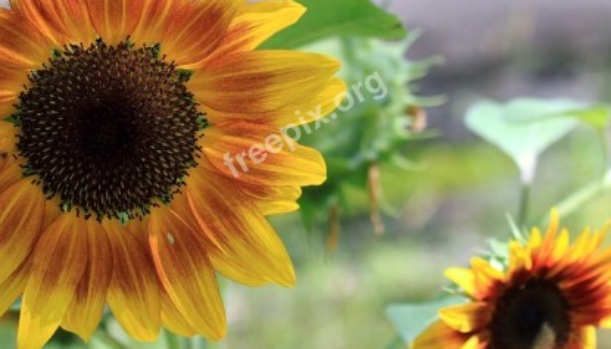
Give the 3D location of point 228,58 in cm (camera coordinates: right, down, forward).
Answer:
(-3, -5, 46)

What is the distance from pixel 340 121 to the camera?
25.8 inches

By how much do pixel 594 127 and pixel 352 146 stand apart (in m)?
0.14

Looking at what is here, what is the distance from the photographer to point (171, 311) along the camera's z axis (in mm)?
455

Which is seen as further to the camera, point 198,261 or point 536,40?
point 536,40

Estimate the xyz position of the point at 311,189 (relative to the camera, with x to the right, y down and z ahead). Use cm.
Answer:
(0, 1, 65)

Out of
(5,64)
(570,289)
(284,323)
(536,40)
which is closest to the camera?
(5,64)

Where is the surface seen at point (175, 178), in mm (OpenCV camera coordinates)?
(-53, 2, 479)

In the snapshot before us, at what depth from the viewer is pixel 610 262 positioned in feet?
1.71

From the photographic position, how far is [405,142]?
2.36ft

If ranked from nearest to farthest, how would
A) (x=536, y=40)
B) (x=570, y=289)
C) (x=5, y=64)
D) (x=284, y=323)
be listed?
1. (x=5, y=64)
2. (x=570, y=289)
3. (x=284, y=323)
4. (x=536, y=40)

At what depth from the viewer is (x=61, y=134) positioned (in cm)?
47

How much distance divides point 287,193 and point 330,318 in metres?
1.89

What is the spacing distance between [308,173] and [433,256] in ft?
6.98

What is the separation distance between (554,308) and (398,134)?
187 mm

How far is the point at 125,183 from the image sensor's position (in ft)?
1.58

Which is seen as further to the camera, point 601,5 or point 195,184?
point 601,5

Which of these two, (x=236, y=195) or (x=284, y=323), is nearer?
(x=236, y=195)

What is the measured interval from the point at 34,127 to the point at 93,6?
54 millimetres

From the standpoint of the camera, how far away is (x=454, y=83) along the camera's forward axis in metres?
3.73

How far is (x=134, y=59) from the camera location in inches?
18.7

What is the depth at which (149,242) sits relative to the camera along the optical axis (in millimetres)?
477
